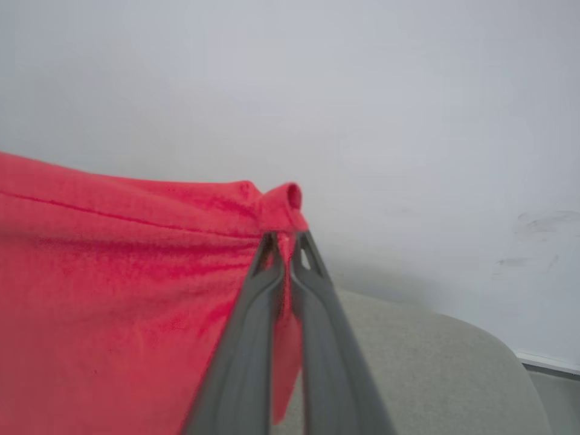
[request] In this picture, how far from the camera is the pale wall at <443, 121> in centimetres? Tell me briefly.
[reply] Estimated at 34cm.
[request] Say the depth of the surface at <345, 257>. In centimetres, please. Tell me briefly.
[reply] Close to 55cm.
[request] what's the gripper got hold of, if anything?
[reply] a piece of red fabric
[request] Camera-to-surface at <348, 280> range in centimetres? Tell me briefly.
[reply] The depth is 60cm.
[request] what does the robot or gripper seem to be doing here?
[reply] it seems to be lifting or moving a soft item by one pinched bit, maybe to fold it or put it somewhere.
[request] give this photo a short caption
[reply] gripper pinching red cloth by a pale wall
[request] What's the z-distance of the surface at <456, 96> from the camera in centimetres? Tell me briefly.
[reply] It's 32cm away.
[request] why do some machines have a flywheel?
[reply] it stores spinning energy and helps keep the machine's speed steady.
